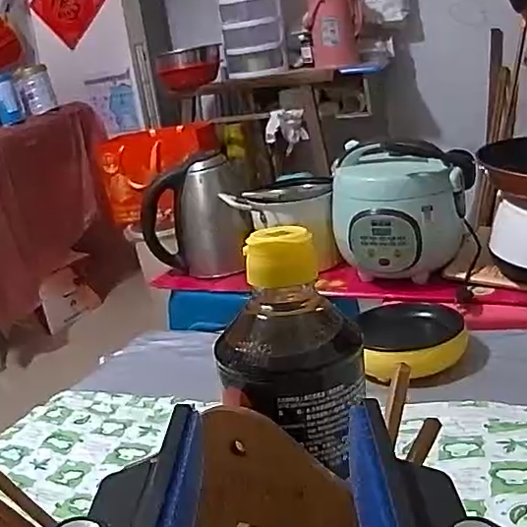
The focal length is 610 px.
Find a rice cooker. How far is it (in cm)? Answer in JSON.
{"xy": [398, 204], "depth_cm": 90.8}
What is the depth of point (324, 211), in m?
1.026
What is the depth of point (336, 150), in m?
2.236
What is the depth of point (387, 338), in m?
0.708
